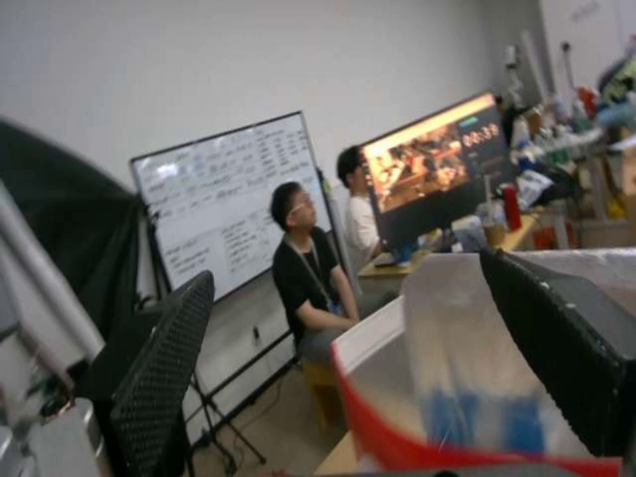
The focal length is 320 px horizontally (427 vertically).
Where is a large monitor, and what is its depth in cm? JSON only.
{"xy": [424, 167], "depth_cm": 137.2}
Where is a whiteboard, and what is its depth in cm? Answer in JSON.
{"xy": [206, 189], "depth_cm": 236.8}
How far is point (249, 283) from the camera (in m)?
2.667
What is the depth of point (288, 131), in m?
2.858
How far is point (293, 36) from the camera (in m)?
3.033
